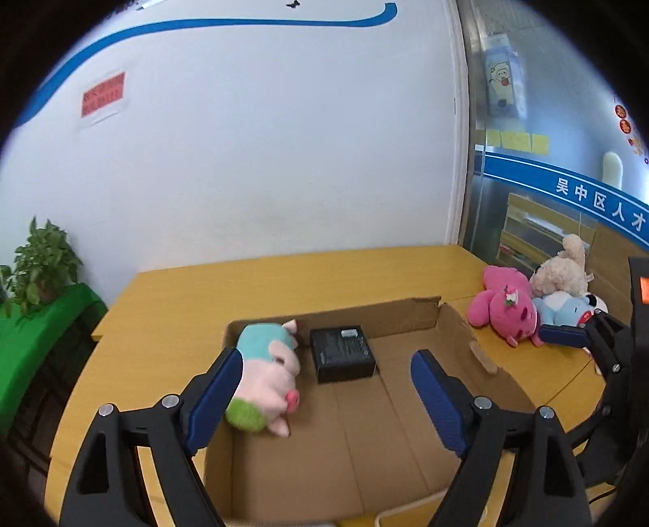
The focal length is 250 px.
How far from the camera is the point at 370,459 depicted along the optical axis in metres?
0.28

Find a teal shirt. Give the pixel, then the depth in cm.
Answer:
(260, 341), 35.5 cm

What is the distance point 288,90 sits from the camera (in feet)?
2.05

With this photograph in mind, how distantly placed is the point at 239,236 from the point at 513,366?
896mm

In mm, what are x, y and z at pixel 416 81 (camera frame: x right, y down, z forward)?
(337, -743, 661)

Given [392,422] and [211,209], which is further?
[211,209]

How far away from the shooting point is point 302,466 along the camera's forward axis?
266 millimetres

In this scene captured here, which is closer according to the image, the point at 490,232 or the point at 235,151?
the point at 235,151

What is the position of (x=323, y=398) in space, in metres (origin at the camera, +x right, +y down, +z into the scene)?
(-0.005, 0.191, 0.372)

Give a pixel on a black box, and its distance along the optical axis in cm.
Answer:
[342, 354], 40.4 cm

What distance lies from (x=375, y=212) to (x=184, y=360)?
2.563 feet

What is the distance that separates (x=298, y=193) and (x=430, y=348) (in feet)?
2.07

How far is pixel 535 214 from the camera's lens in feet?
2.06

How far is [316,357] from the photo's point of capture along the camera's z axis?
398 mm

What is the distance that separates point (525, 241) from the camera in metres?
0.70

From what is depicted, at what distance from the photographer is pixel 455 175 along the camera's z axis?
2.856ft

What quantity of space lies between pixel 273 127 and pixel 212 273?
523 mm

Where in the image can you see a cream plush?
[561, 271]

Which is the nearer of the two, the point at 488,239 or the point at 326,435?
the point at 326,435

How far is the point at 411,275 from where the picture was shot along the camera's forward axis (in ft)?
2.49

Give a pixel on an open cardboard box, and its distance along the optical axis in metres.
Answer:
(458,331), 0.433 metres

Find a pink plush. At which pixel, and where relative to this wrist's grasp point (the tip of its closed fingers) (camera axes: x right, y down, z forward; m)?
[502, 305], offset (0.396, 0.022, 0.326)
